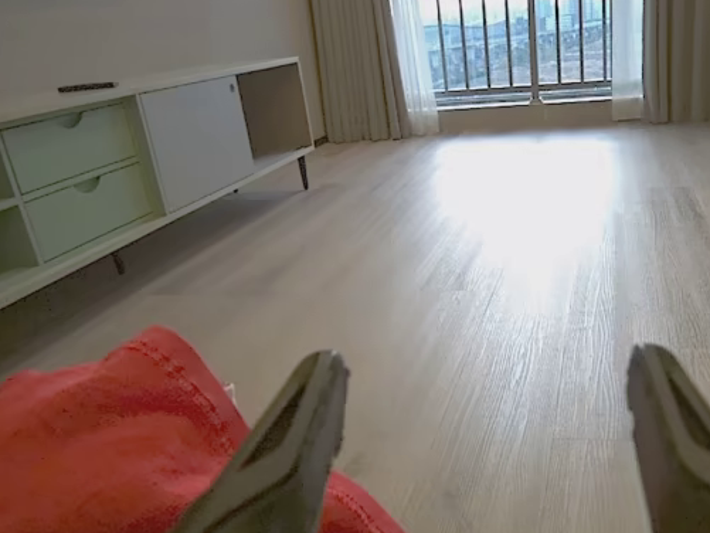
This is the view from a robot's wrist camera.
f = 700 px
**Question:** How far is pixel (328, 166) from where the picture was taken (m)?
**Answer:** 3.178

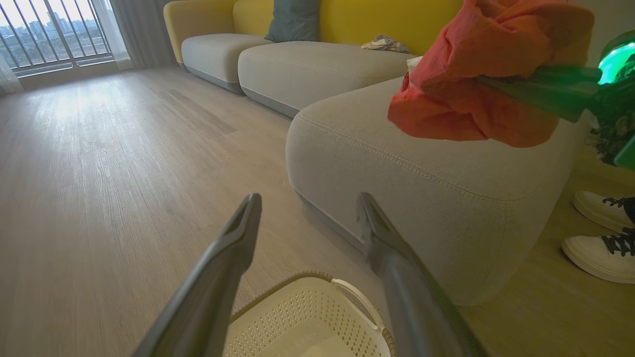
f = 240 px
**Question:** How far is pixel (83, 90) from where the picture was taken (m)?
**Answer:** 2.185

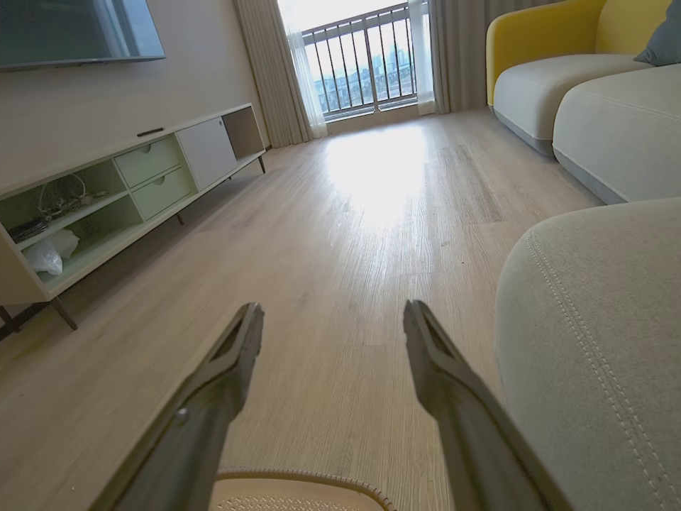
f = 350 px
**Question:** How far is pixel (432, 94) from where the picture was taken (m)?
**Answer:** 3.370

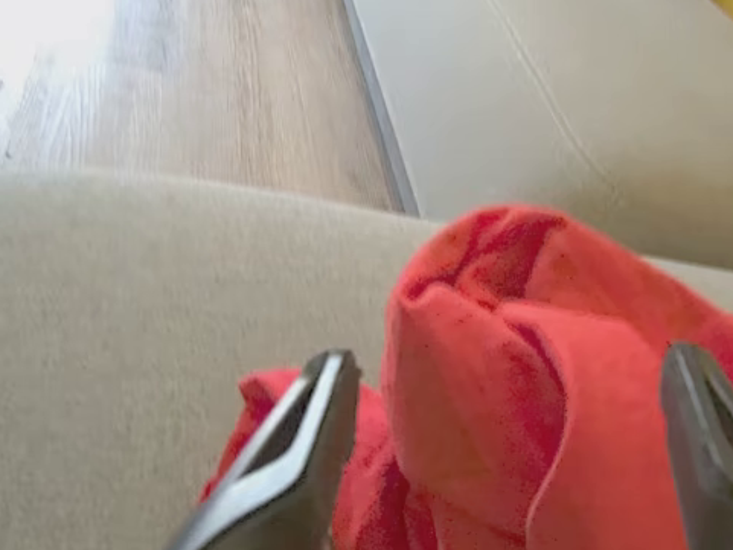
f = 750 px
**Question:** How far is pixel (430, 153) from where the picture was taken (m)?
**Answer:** 0.885

